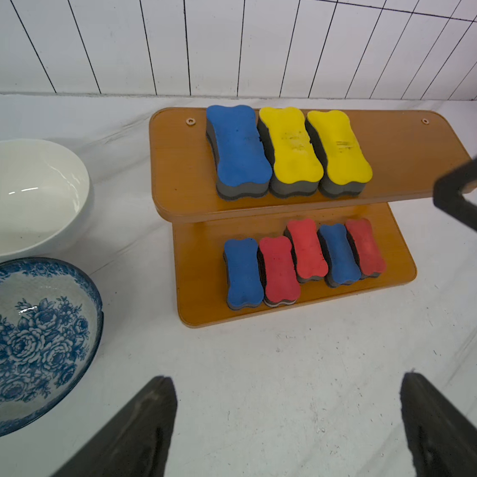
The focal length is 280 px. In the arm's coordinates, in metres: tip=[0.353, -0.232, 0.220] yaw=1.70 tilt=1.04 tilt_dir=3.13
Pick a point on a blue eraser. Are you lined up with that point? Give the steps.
Blue eraser: at (246, 293)
Going straight down, the gripper lands at: (226, 402)
Gap right in the image ≈ 0.010 m
Gap up in the image ≈ 0.088 m
Image right, in the arm's axes = (cos(yaw), sin(yaw)) = (cos(1.70), sin(1.70)) = (-0.129, 0.992)
Image up, in the arm's axes = (-sin(yaw), cos(yaw)) = (-0.992, -0.129)
Move = gap right × image right + gap up × image up = 0.010 × (-0.129, 0.992) + 0.088 × (-0.992, -0.129) = (-0.089, -0.001) m
New position = tip + move = (0.353, -0.232) + (-0.089, -0.001) = (0.264, -0.233) m
Length of the move = √((-0.089)² + (-0.001)²) = 0.089 m
Lined up (within 0.02 m)? 0.089 ≥ 0.02, so no
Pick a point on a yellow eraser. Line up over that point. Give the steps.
Yellow eraser: at (348, 167)
Going straight down, the gripper lands at: (226, 402)
Gap right in the image ≈ 0.063 m
Gap up in the image ≈ 0.139 m
Image right, in the arm's axes = (cos(yaw), sin(yaw)) = (cos(1.70), sin(1.70)) = (-0.129, 0.992)
Image up, in the arm's axes = (-sin(yaw), cos(yaw)) = (-0.992, -0.129)
Move = gap right × image right + gap up × image up = 0.063 × (-0.129, 0.992) + 0.139 × (-0.992, -0.129) = (-0.146, 0.045) m
New position = tip + move = (0.353, -0.232) + (-0.146, 0.045) = (0.207, -0.187) m
Length of the move = √((-0.146)² + 0.045²) = 0.153 m
Already lined up (within 0.02 m)? 0.153 ≥ 0.02, so no
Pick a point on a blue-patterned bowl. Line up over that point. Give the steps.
Blue-patterned bowl: at (1, 345)
Going straight down, the gripper lands at: (226, 402)
Gap right in the image ≈ -0.191 m
Gap up in the image ≈ 0.037 m
Image right, in the arm's axes = (cos(yaw), sin(yaw)) = (cos(1.70), sin(1.70)) = (-0.129, 0.992)
Image up, in the arm's axes = (-sin(yaw), cos(yaw)) = (-0.992, -0.129)
Move = gap right × image right + gap up × image up = -0.191 × (-0.129, 0.992) + 0.037 × (-0.992, -0.129) = (-0.012, -0.194) m
New position = tip + move = (0.353, -0.232) + (-0.012, -0.194) = (0.341, -0.426) m
Length of the move = √((-0.012)² + (-0.194)²) = 0.194 m
Already lined up (within 0.02 m)? 0.194 ≥ 0.02, so no
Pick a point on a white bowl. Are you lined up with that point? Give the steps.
White bowl: at (7, 203)
Going straight down, the gripper lands at: (226, 402)
Gap right in the image ≈ -0.235 m
Gap up in the image ≈ 0.160 m
Image right, in the arm's axes = (cos(yaw), sin(yaw)) = (cos(1.70), sin(1.70)) = (-0.129, 0.992)
Image up, in the arm's axes = (-sin(yaw), cos(yaw)) = (-0.992, -0.129)
Move = gap right × image right + gap up × image up = -0.235 × (-0.129, 0.992) + 0.160 × (-0.992, -0.129) = (-0.128, -0.254) m
New position = tip + move = (0.353, -0.232) + (-0.128, -0.254) = (0.225, -0.486) m
Length of the move = √((-0.128)² + (-0.254)²) = 0.284 m
Lined up (within 0.02 m)? 0.284 ≥ 0.02, so no
